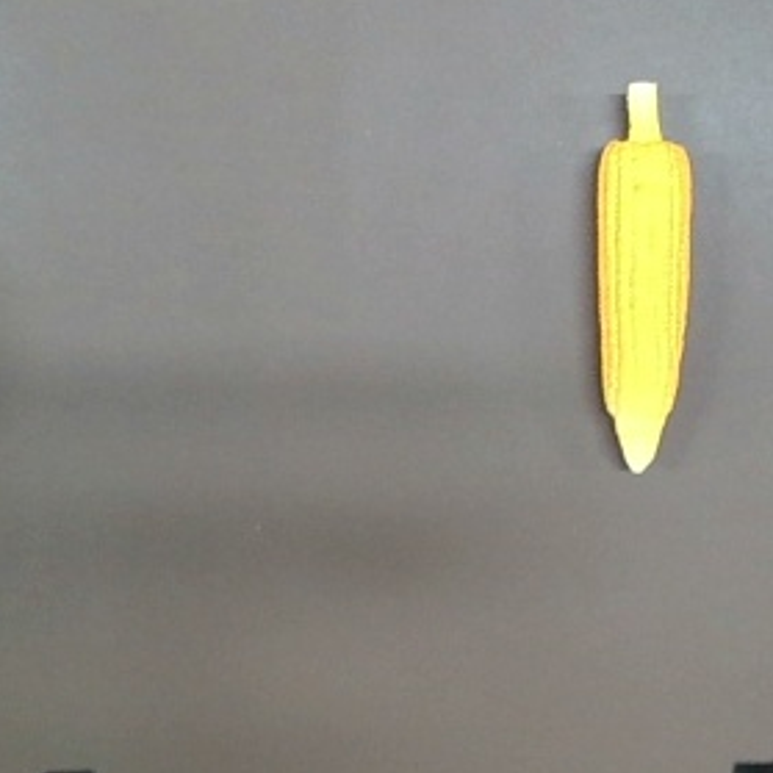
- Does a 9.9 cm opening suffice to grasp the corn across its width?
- yes
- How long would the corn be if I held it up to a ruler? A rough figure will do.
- approximately 21 cm
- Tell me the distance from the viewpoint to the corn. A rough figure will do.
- approximately 56 cm
